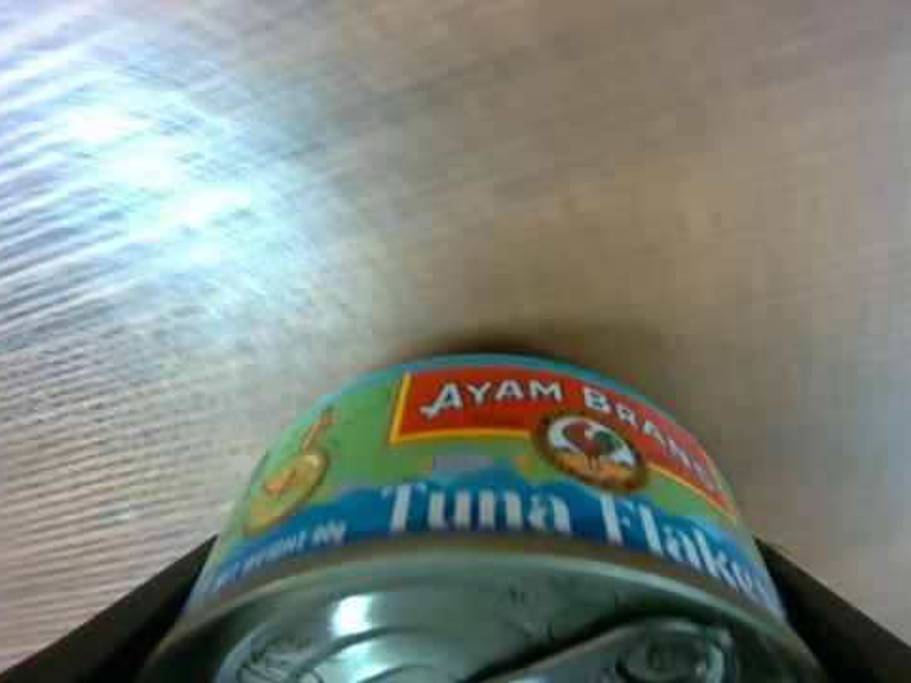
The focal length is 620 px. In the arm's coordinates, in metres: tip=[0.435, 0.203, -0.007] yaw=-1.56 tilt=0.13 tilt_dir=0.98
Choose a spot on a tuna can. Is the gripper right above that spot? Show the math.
Tuna can: at (486, 532)
Where the gripper would land: (490, 540)
Gap right in the picture ~ 0.003 m
Gap up in the picture ~ 0.028 m
Picture right, in the arm's axes = (cos(yaw), sin(yaw)) = (cos(-1.56), sin(-1.56)) = (0.011, -1.000)
Picture up, in the arm's axes = (-sin(yaw), cos(yaw)) = (1.000, 0.011)
Move = gap right * picture right + gap up * picture up = 0.003 * (0.011, -1.000) + 0.028 * (1.000, 0.011) = (0.028, -0.003) m
Target = tip + move = (0.435, 0.203) + (0.028, -0.003) = (0.463, 0.200) m
Distance to move = sqrt(0.028**2 + (-0.003)**2) = 0.028 m
Lined up (within 0.02 m)? 0.028 >= 0.02, so no
